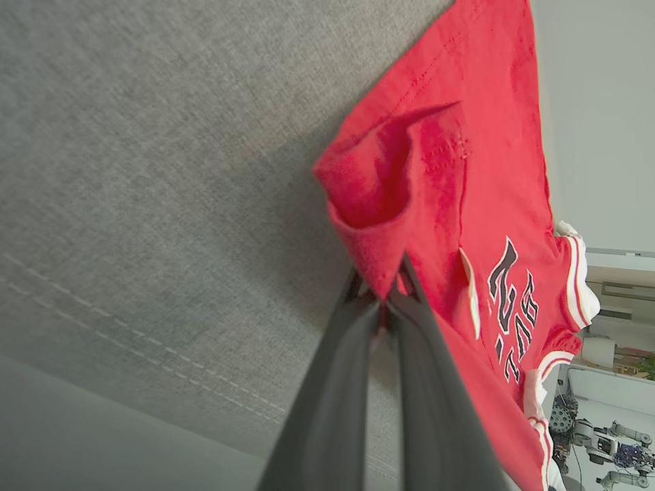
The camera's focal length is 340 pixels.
[request] Depth estimate for the point at (243, 255), please. (Unit: cm)
[reply] Roughly 12.2 centimetres
[request] Depth estimate for the point at (259, 159), please. (Unit: cm)
[reply] Roughly 11.3 centimetres
[request] Depth estimate for the point at (299, 88), please. (Unit: cm)
[reply] Roughly 11.4 centimetres
[request] Depth estimate for the point at (94, 102), please. (Unit: cm)
[reply] Roughly 8.9 centimetres
[request] Depth estimate for the point at (571, 417), please. (Unit: cm)
[reply] Roughly 217.0 centimetres
[request] Depth estimate for the point at (158, 463), please. (Unit: cm)
[reply] Roughly 14.0 centimetres
[request] What is the distance between the camera and the point at (583, 112) (cm)?
[reply] Roughly 62.6 centimetres
